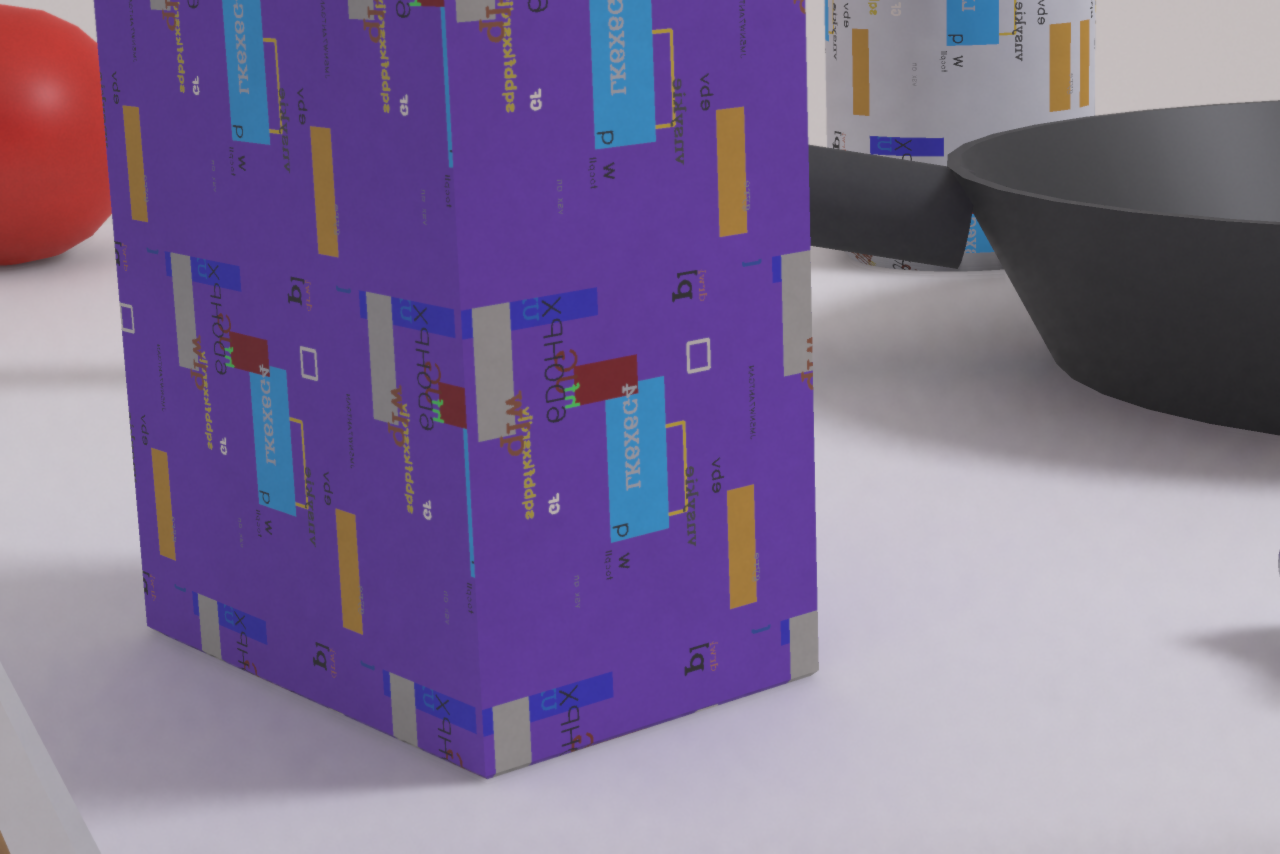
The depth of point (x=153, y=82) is 34 cm.
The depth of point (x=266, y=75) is 32 cm.
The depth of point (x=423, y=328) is 30 cm.
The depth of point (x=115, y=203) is 36 cm.
